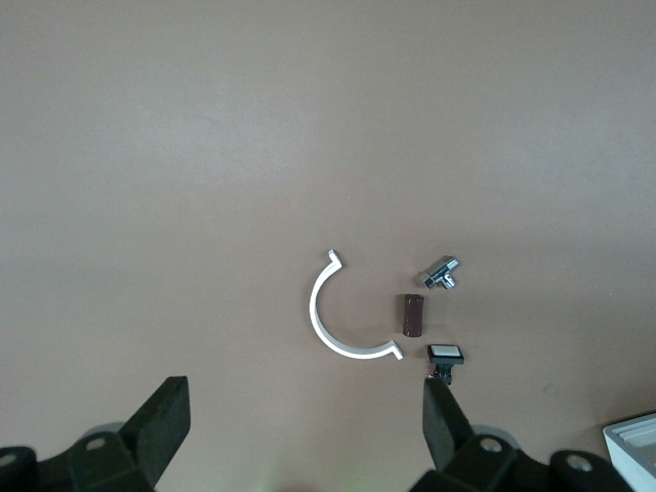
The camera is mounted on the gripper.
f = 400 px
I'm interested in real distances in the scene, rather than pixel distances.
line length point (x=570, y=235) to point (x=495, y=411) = 0.306 meters
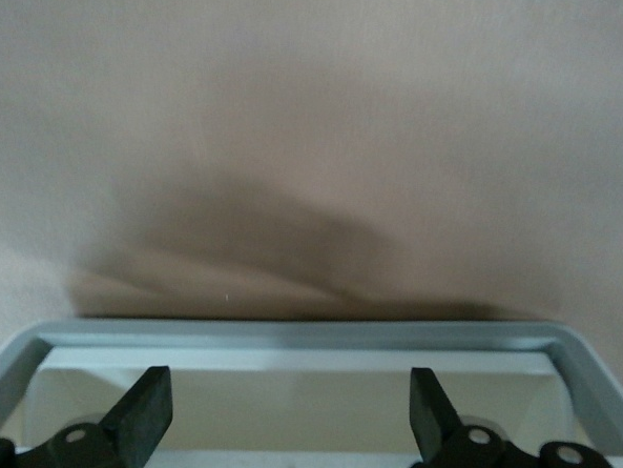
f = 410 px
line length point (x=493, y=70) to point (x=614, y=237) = 0.095 meters
